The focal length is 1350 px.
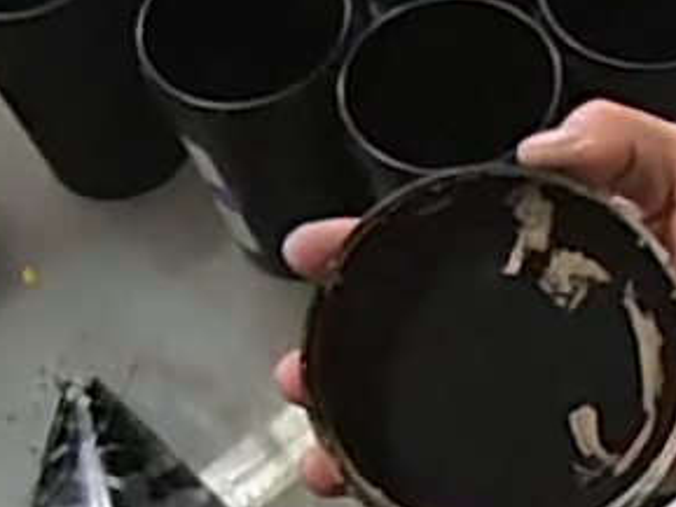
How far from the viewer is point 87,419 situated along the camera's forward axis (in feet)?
2.257

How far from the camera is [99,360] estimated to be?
75.5 cm

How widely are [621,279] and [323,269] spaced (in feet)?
0.285

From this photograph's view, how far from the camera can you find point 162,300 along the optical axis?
76.1cm

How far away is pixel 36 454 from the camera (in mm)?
736

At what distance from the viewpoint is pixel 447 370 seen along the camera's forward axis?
395 mm

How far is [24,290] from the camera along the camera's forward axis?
0.773m

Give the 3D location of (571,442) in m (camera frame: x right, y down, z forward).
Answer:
(0.069, 0.056, 0.392)

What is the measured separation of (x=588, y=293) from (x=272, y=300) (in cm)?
38.9

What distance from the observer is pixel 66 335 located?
758mm

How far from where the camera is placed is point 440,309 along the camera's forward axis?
0.392 meters

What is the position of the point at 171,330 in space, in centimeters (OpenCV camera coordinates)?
(-9.0, 4.3, 75.5)

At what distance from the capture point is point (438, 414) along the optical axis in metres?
0.397

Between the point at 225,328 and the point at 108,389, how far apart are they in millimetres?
70

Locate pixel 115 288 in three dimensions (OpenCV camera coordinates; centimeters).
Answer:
(-12.1, 2.0, 76.6)

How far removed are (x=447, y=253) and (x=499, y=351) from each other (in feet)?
0.107
